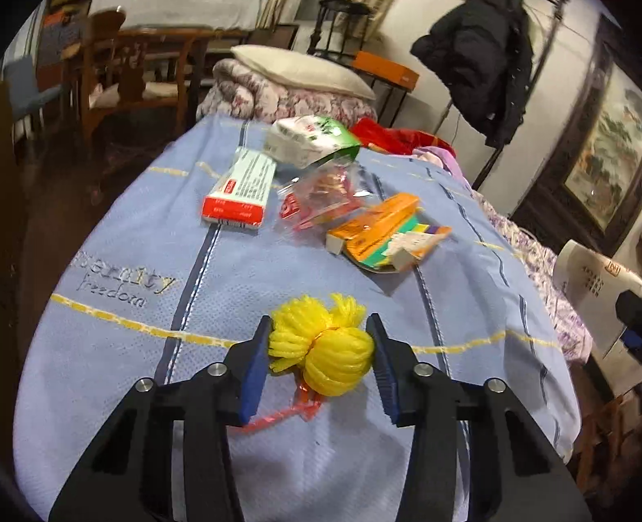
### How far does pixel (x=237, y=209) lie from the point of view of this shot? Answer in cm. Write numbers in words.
Seventeen centimetres

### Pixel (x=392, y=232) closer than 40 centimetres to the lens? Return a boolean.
True

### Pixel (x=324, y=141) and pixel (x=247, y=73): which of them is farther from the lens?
Pixel (x=247, y=73)

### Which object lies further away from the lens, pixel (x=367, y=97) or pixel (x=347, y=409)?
Pixel (x=367, y=97)

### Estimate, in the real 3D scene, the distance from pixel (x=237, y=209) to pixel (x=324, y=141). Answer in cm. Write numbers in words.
Ten centimetres

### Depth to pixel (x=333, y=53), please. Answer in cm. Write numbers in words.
One hundred twenty-one centimetres

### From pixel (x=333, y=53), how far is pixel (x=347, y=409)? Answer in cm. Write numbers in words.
One hundred seventy-eight centimetres

